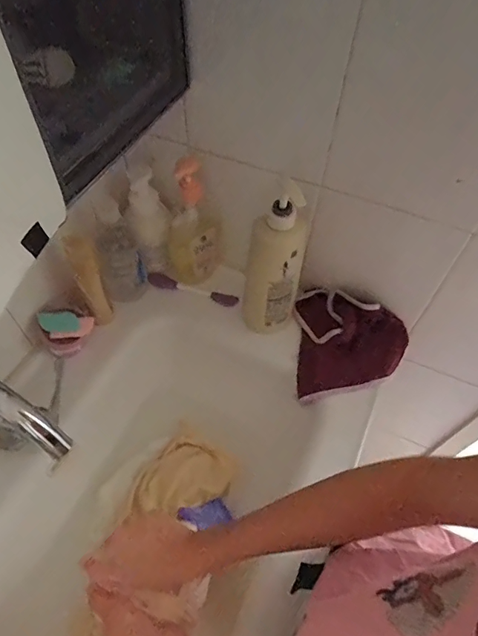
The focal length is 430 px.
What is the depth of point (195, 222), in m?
0.653
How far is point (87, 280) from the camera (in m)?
0.639
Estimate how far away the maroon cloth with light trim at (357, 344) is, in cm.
68.8
